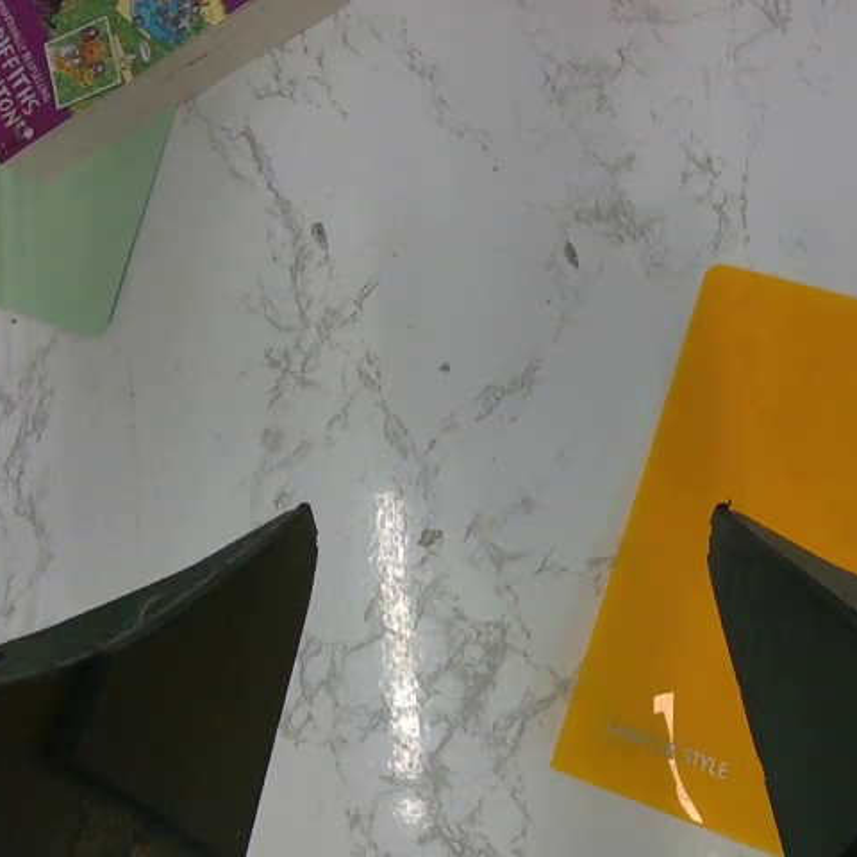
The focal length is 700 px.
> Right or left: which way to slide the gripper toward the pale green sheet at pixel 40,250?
Left.
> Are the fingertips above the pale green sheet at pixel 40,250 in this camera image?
No.
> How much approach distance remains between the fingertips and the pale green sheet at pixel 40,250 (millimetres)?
Roughly 241 millimetres.
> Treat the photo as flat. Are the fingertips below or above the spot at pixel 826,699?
Above.
